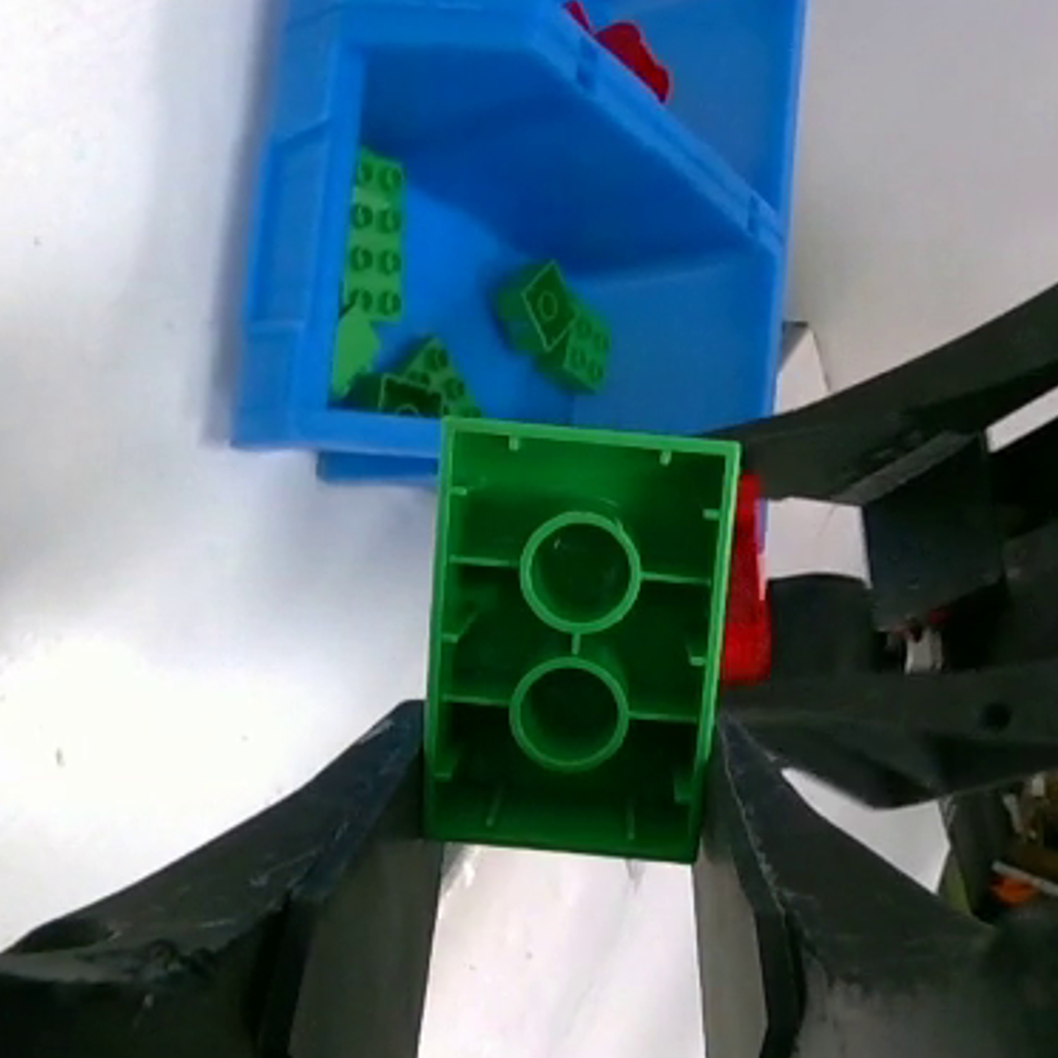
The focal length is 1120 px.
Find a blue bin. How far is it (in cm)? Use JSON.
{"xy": [294, 260], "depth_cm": 37.7}
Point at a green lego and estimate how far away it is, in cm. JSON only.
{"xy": [575, 635], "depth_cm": 12.7}
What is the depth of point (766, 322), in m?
0.529
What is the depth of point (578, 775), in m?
0.134
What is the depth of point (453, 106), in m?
0.413
